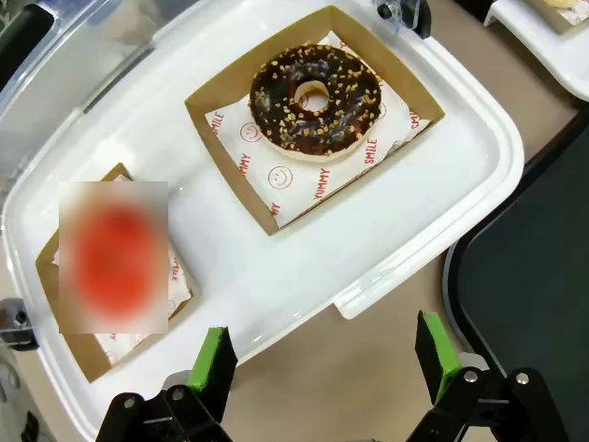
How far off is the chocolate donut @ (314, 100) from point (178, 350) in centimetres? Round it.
22
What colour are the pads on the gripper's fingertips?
Bright green
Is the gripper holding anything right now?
No, the gripper isn't holding anything.
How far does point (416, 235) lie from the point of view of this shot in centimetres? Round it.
22
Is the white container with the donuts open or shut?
Open
